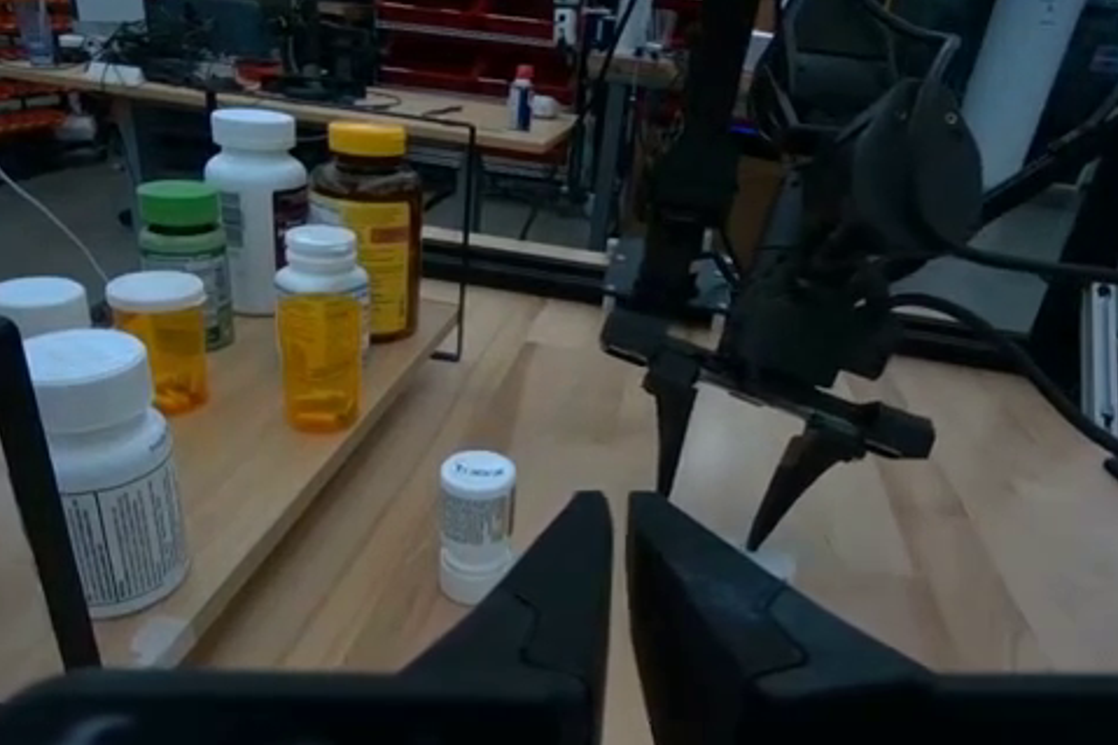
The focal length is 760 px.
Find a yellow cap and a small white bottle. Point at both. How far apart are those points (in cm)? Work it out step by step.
Yellow cap: at (358, 138), depth ≈ 45.8 cm
Small white bottle: at (260, 176), depth ≈ 48.4 cm
Offset across the image ≈ 7.2 cm
Depth offset = 48.4 - 45.8 = 2.6 cm
Distance = √(offset across the image² + depth offset²) = √(7.2² + 2.6²) = 7.7 cm
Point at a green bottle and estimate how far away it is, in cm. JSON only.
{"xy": [183, 239], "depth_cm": 43.4}
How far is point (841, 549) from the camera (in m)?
0.434
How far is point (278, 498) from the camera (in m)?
0.348
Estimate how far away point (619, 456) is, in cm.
49.9
